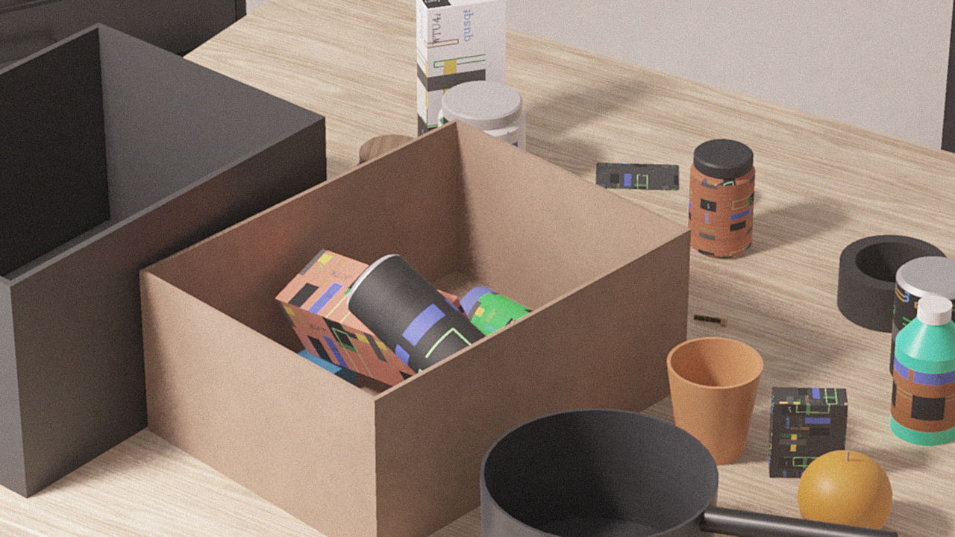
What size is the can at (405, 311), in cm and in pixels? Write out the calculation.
Physical size ≈ 10.8 cm
Edge pixels: (363, 273), (451, 354)
Apparent size = √((451 − 363)² + (354 − 273)²) = 120 px
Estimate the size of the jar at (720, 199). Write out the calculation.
Physical size ≈ 11.8 cm
Edge pixels: (718, 257), (724, 138)
Apparent size = √((724 − 718)² + (257 − 138)²) = 119 px
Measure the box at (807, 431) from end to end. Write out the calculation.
Physical size ≈ 7.4 cm
Edge pixels: (807, 468), (809, 388)
Apparent size = √((809 − 807)² + (468 − 388)²) = 80 px
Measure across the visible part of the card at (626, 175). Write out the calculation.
Physical size ≈ 8.5 cm
Edge pixels: (596, 175), (678, 177)
Apparent size = √((678 − 596)² + (177 − 175)²) = 82 px
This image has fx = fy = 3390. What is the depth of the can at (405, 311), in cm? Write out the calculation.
Distance from the camera = focal length × physical size ÷ apparent size = 3390 × 10.8 ÷ 120 = 305.1 cm
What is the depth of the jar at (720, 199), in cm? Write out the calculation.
Distance from the camera = focal length × physical size ÷ apparent size = 3390 × 11.8 ÷ 119 = 336.2 cm
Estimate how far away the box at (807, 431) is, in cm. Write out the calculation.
Distance from the camera = focal length × physical size ÷ apparent size = 3390 × 7.4 ÷ 80 = 313.6 cm
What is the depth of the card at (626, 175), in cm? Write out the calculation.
Distance from the camera = focal length × physical size ÷ apparent size = 3390 × 8.5 ÷ 82 = 351.4 cm
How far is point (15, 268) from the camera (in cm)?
333.7
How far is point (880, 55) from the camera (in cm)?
515.8
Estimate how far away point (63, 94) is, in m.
3.305
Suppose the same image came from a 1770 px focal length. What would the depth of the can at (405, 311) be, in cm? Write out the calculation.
Distance from the camera = focal length × physical size ÷ apparent size = 1770 × 10.8 ÷ 120 = 159.3 cm
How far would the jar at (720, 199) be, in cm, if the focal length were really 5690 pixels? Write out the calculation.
Distance from the camera = focal length × physical size ÷ apparent size = 5690 × 11.8 ÷ 119 = 564.2 cm
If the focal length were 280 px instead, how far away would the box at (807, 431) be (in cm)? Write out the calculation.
Distance from the camera = focal length × physical size ÷ apparent size = 280 × 7.4 ÷ 80 = 25.9 cm
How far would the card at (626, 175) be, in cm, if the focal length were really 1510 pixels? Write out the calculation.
Distance from the camera = focal length × physical size ÷ apparent size = 1510 × 8.5 ÷ 82 = 156.5 cm
